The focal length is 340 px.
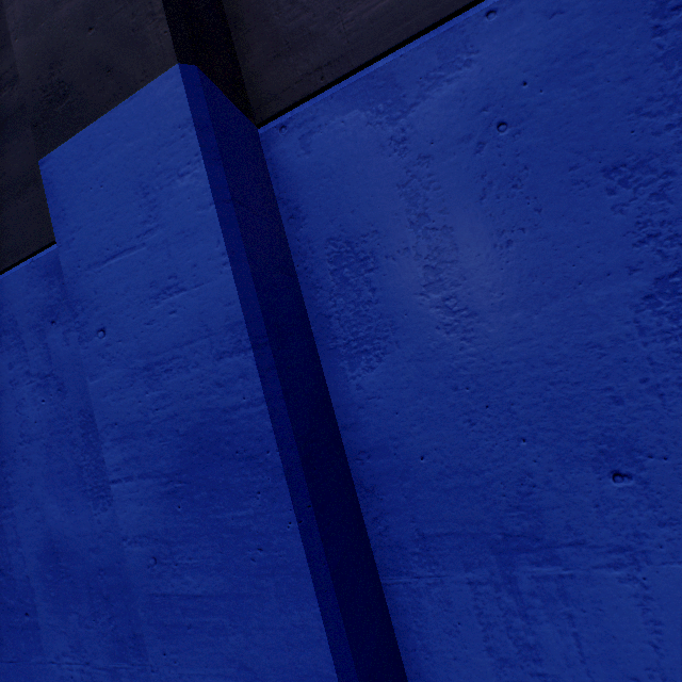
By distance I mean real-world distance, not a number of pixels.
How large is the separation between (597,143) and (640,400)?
1023mm

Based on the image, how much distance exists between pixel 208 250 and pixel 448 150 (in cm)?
114

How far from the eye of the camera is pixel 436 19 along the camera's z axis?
5.03ft

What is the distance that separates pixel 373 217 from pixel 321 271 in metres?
0.36

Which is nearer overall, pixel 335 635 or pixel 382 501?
pixel 335 635

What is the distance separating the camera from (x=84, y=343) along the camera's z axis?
1588mm

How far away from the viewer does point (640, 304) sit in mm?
1315

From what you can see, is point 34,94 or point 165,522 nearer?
point 165,522

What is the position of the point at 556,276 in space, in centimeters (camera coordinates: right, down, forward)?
(89, -27, 140)

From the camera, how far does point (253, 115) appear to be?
1.84m

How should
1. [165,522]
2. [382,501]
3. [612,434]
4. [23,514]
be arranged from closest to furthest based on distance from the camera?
[612,434]
[165,522]
[382,501]
[23,514]

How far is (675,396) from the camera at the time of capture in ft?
4.22

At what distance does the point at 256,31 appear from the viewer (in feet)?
6.00

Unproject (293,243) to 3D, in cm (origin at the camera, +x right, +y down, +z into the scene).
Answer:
(-25, -51, 178)

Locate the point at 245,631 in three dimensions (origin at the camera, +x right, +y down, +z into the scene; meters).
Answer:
(-0.37, 1.14, 1.33)

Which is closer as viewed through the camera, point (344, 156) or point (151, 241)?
point (151, 241)

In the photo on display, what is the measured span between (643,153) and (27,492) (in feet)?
13.5

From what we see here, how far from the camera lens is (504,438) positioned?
4.85 ft

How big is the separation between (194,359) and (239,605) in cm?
99

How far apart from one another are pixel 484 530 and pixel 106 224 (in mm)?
2171

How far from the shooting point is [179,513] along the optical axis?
1.43m

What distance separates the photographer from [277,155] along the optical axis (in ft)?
5.92

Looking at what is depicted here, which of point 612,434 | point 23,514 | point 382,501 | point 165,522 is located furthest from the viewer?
point 23,514
